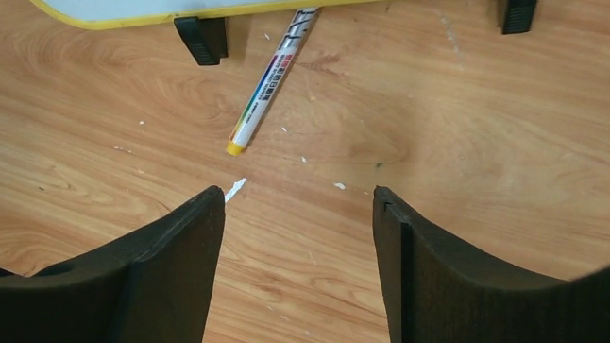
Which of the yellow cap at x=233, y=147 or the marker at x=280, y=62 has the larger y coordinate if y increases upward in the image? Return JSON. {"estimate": "the marker"}
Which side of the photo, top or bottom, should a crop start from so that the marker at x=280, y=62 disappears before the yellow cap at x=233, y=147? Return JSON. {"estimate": "top"}
